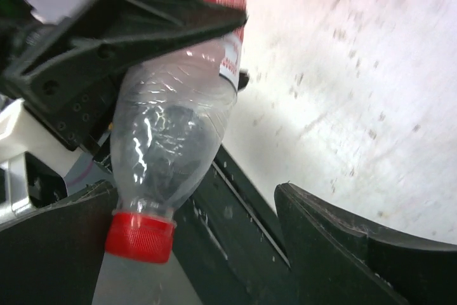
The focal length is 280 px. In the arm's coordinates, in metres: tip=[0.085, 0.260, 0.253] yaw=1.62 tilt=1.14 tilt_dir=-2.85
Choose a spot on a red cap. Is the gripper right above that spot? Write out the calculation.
Red cap: pixel (140, 233)
Where the gripper would land: (195, 185)
Error right in the picture ≈ -0.015 m
Error up in the picture ≈ -0.023 m
Picture right, in the arm's axes = (cos(yaw), sin(yaw)) = (cos(1.62), sin(1.62)) = (-0.049, 0.999)
Picture up, in the arm's axes = (-sin(yaw), cos(yaw)) = (-0.999, -0.049)
Move = error right · picture right + error up · picture up = -0.015 · (-0.049, 0.999) + (-0.023) · (-0.999, -0.049) = (0.024, -0.014) m
New position = tip + move = (0.085, 0.260) + (0.024, -0.014) = (0.109, 0.246) m
Distance to move = √(0.024² + (-0.014)²) = 0.028 m
Lined up (within 0.02 m)? 0.028 ≥ 0.02, so no
